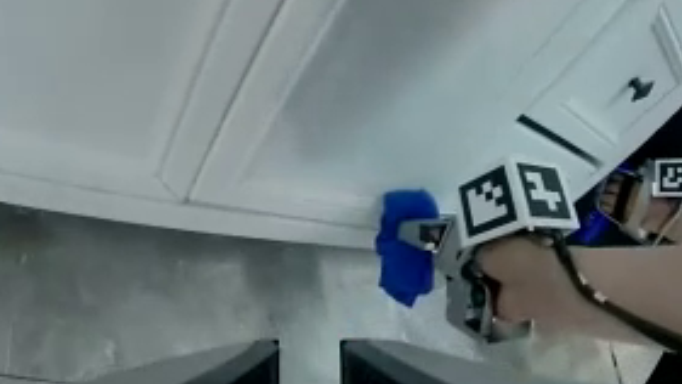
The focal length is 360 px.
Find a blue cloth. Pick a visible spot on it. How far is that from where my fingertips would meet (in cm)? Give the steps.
Where the fingertips would meet: pixel (342, 333), depth: about 11.0 cm
Blue cloth: pixel (406, 278), depth: about 42.3 cm
Forward = object depth - fingertip depth = 42.3 - 11.0 = 31.3 cm
Right of the fingertips: about 9.9 cm
Down from the fingertips: about 8.4 cm
Straight-line distance = sqrt(forward^2 + right^2 + down^2) = sqrt(31.3^2 + 9.9^2 + 8.4^2) = 33.9 cm
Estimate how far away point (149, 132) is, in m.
0.298
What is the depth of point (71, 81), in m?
0.243
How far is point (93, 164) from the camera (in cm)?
30.7
